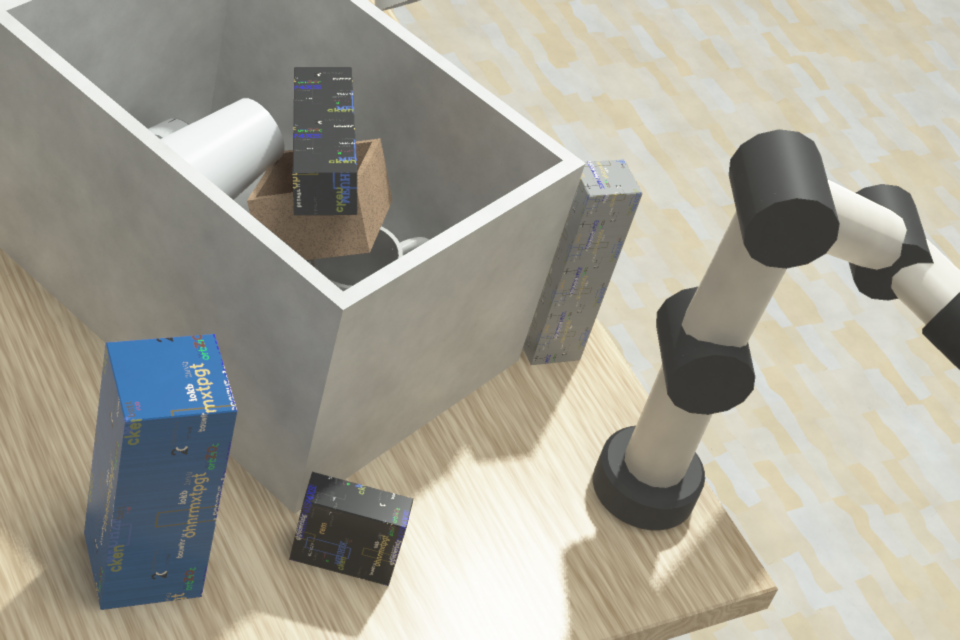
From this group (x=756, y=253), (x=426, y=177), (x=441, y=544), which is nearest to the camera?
(x=756, y=253)

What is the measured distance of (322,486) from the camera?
4.378ft

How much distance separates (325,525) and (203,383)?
0.605 ft

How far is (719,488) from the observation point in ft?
8.65

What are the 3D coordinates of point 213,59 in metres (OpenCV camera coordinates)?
(-0.231, -0.226, 1.632)

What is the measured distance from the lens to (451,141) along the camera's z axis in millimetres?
1482

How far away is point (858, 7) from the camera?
3.58 metres

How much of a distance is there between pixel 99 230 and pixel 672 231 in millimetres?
1700

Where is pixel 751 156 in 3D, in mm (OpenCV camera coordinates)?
(183, -110, 1269)

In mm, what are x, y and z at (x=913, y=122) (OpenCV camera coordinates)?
(774, -352, 3356)

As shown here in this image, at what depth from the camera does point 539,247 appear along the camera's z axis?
4.739 feet

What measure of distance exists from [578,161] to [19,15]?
431mm

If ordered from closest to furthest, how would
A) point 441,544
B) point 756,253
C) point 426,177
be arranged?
point 756,253 < point 441,544 < point 426,177

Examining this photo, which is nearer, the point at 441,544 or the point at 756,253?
the point at 756,253

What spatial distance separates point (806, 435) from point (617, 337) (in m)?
0.31

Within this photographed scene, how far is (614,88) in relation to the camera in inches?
127.29

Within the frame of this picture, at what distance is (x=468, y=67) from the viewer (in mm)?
3185

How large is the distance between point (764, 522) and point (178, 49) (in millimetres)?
1317

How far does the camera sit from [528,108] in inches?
123.71

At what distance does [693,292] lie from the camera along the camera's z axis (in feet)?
4.51

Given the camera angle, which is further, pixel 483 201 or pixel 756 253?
pixel 483 201

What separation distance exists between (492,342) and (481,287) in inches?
3.82
